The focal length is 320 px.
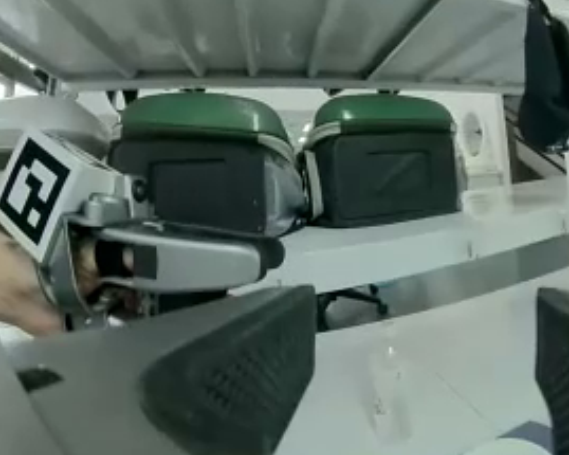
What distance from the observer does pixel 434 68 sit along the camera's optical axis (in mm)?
818

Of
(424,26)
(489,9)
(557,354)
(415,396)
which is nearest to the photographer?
(557,354)

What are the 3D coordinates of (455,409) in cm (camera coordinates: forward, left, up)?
(55.9, -29.3, -37.9)

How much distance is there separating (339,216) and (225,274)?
1.160ft

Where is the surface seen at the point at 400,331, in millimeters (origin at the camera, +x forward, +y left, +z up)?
(954, -328, -330)

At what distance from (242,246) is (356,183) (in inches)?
14.26

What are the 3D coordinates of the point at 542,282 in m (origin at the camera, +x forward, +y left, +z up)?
(1.004, -0.962, -0.286)

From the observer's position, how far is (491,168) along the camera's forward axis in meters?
3.007

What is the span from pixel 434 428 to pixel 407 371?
21.0 cm

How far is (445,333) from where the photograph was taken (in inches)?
34.21

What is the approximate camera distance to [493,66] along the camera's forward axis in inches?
29.65

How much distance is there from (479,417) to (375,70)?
35.31 inches

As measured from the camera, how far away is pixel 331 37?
2.170 ft

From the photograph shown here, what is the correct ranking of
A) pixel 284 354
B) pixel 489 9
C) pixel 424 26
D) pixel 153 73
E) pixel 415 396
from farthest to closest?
pixel 153 73, pixel 415 396, pixel 424 26, pixel 489 9, pixel 284 354

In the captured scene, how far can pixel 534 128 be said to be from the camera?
370 mm

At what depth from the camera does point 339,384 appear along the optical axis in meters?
0.755

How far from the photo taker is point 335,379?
77.3 cm

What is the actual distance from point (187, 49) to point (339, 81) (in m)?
0.458

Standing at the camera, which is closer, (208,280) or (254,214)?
(208,280)

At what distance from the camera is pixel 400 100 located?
1.756 ft

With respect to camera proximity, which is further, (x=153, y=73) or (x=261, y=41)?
(x=153, y=73)

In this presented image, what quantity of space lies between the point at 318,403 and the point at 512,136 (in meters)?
3.639

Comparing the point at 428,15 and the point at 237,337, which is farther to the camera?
the point at 428,15
